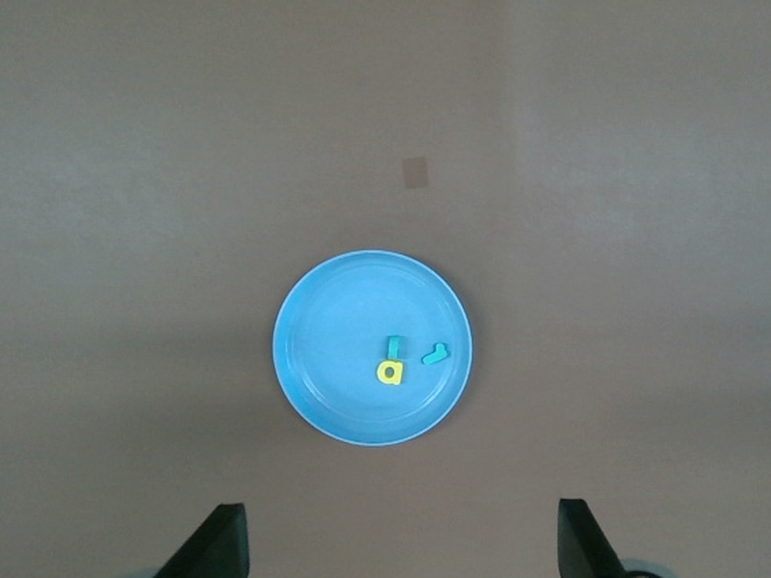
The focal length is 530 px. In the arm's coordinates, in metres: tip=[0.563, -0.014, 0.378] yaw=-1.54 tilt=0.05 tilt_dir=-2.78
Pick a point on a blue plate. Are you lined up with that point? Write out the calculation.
Blue plate: at (361, 298)
Spot straight below the gripper: (424, 326)
Error right in the image ≈ -0.063 m
Error up in the image ≈ 0.031 m
Image right, in the arm's axes = (cos(yaw), sin(yaw)) = (cos(-1.54), sin(-1.54)) = (0.031, -1.000)
Image up, in the arm's axes = (-sin(yaw), cos(yaw)) = (1.000, 0.031)
Move = error right × image right + error up × image up = -0.063 × (0.031, -1.000) + 0.031 × (1.000, 0.031) = (0.029, 0.064) m
Target = tip + move = (0.563, -0.014) + (0.029, 0.064) = (0.592, 0.050) m
Distance to move = √(0.029² + 0.064²) = 0.070 m
Lined up (within 0.02 m)? 0.070 ≥ 0.02, so no
